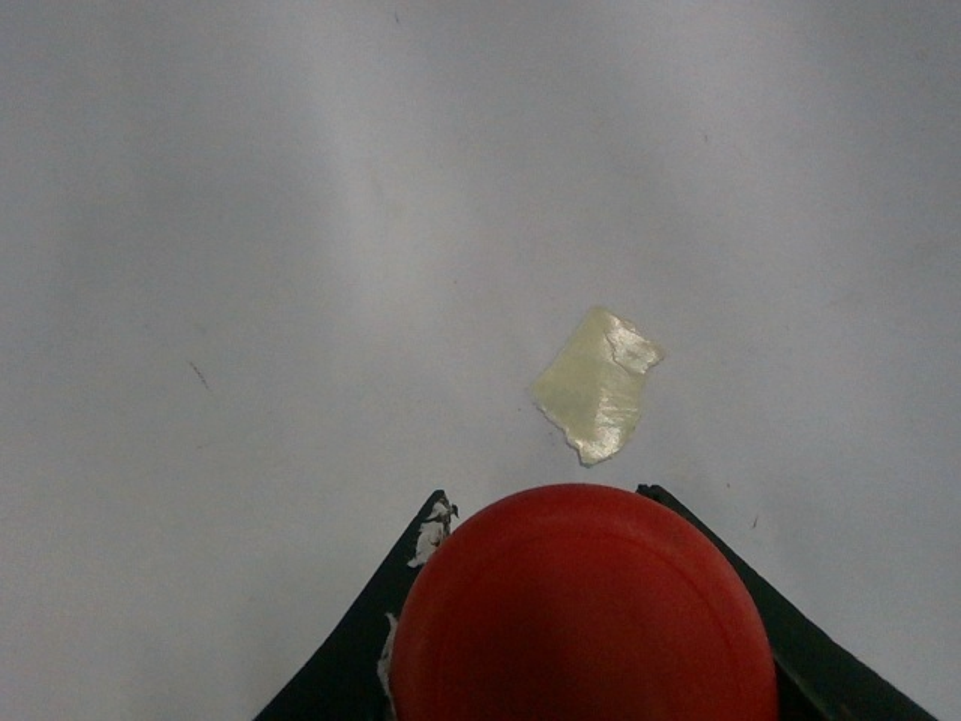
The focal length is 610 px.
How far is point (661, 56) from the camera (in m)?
0.167
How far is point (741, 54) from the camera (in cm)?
16.5
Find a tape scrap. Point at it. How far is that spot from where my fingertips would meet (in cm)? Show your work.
Where the fingertips would meet: pixel (546, 511), depth ≈ 10.0 cm
Tape scrap: pixel (598, 383), depth ≈ 14.6 cm
Forward = object depth - fingertip depth = 14.6 - 10.0 = 4.6 cm
Right of the fingertips ≈ 1.6 cm
Down from the fingertips ≈ -2.0 cm
Straight-line distance = √(forward² + right² + down²) = √(4.6² + 1.6² + (-2.0)²) = 5.3 cm
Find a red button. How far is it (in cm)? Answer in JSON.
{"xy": [586, 610], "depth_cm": 6.3}
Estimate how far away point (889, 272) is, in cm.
14.7
